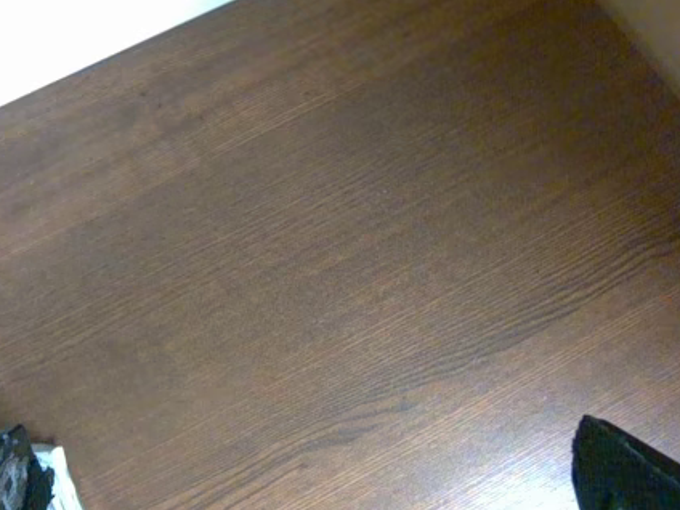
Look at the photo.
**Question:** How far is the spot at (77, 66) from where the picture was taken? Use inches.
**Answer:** 19.2 in from the camera.

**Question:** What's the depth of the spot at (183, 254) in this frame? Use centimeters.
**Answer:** It's about 44.4 cm away.

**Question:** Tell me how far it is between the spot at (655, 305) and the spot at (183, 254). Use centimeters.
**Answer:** ~40.8 cm

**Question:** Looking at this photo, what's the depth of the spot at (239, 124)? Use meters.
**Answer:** Roughly 0.485 m from the viewpoint.

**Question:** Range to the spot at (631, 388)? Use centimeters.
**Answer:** Maybe 45.0 cm.

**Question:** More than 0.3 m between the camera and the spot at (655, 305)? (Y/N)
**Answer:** Y

